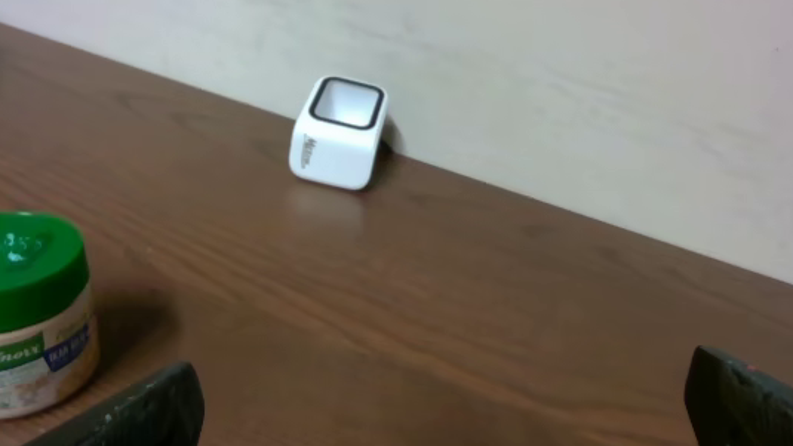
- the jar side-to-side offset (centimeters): 18.3 to the left
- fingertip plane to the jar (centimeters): 10.0
